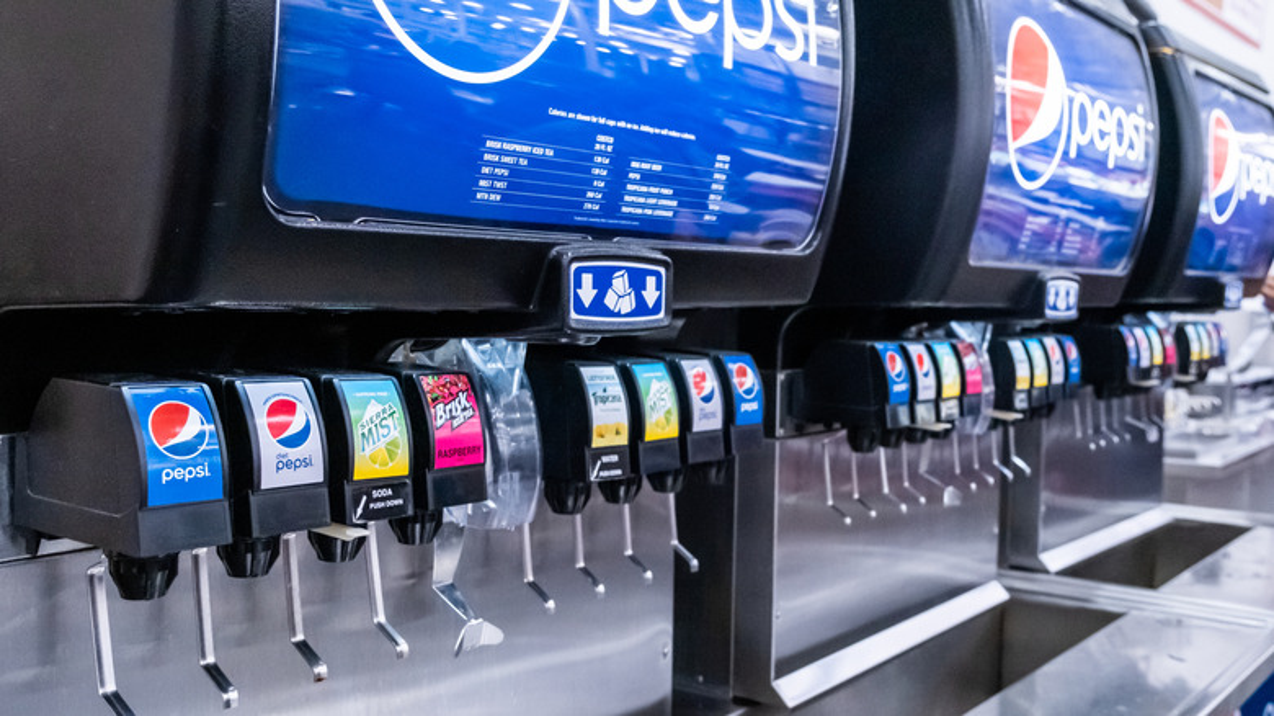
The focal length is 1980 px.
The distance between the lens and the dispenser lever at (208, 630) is 124 cm.
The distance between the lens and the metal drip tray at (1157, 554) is 273 cm.
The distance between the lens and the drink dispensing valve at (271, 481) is 114 cm.
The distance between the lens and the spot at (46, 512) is 116 cm.
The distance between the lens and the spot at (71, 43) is 107 cm.
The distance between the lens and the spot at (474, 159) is 121 cm.
